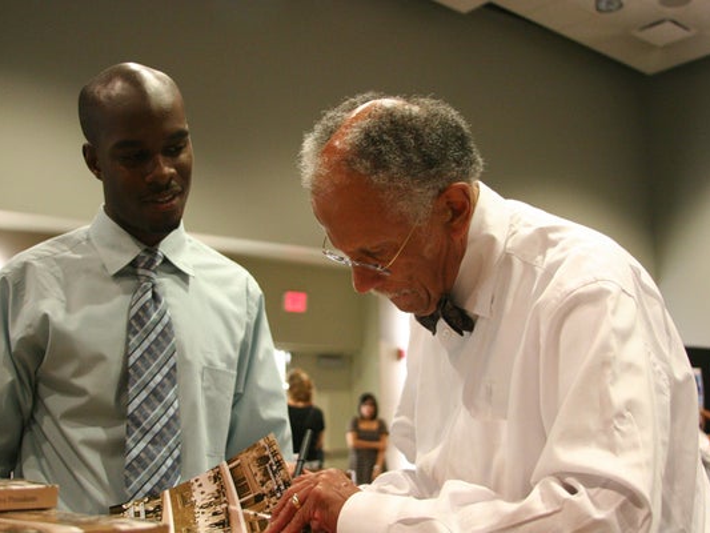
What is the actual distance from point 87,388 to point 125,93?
1.85 feet

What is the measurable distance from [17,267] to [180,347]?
0.34m

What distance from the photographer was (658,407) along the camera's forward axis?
1.06 metres

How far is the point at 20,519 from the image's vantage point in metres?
0.80

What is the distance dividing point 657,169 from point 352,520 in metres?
7.28

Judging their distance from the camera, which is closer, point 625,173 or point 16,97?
point 16,97

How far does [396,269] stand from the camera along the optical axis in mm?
1239

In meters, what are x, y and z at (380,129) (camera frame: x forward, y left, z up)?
(1.17, -0.04, 0.20)

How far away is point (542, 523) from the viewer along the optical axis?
3.08 feet

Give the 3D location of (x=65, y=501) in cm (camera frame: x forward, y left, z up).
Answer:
(144, 51, -42)

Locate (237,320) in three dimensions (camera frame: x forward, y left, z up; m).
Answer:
(1.70, 0.24, -0.11)

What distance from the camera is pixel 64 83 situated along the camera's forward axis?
13.9 feet

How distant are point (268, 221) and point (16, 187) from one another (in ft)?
4.80

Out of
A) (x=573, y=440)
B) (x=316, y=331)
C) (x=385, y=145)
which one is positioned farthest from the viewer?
(x=316, y=331)

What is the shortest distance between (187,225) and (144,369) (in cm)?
312

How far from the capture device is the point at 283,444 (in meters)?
1.67

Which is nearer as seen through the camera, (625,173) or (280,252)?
(280,252)

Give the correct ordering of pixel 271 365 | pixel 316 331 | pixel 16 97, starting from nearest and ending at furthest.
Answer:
pixel 271 365 < pixel 16 97 < pixel 316 331

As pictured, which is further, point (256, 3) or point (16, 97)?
point (256, 3)

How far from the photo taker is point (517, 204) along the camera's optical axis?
51.9 inches

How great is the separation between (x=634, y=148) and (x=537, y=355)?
702 centimetres

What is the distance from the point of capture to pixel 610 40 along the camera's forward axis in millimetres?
6899

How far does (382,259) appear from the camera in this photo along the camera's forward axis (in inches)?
48.7
